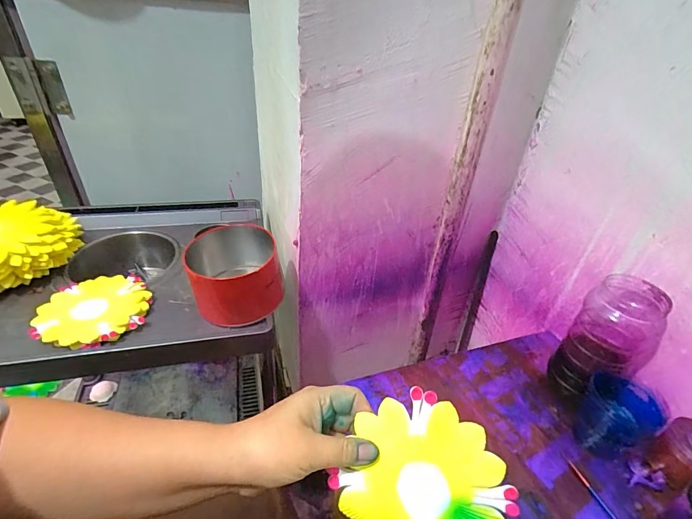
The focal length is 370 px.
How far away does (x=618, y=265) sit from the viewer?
18.85 inches

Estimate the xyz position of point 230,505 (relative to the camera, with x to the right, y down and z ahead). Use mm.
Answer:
(-146, 310, 467)

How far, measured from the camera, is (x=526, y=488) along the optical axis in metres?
0.40

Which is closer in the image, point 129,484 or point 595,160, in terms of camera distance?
point 129,484

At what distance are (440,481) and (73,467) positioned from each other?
26.4 cm

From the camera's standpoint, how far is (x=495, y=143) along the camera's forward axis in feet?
1.93

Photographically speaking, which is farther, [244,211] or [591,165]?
[244,211]

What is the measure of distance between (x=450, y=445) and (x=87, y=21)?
1.04m

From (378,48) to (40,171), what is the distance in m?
2.30

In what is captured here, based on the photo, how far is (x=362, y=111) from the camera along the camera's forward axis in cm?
46.3

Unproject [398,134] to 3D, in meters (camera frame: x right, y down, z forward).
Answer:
(0.070, -0.166, 0.495)

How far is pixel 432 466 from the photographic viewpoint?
280mm

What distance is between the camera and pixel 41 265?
1.899 feet

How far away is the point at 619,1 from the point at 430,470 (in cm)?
53.3

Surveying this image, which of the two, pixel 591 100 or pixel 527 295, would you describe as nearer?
pixel 591 100

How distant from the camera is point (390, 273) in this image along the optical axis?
649 mm

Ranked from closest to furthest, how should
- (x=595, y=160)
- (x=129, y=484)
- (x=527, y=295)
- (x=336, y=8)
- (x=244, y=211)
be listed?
(x=129, y=484)
(x=336, y=8)
(x=595, y=160)
(x=527, y=295)
(x=244, y=211)

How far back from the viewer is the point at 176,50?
78.8 cm

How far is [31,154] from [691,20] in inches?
109.09

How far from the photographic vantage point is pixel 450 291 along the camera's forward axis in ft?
2.53

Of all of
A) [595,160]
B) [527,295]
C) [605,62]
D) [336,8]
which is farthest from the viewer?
[527,295]

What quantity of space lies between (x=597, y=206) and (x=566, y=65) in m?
0.19

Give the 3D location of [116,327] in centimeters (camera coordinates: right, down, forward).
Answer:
(-31.4, 9.3, 50.8)
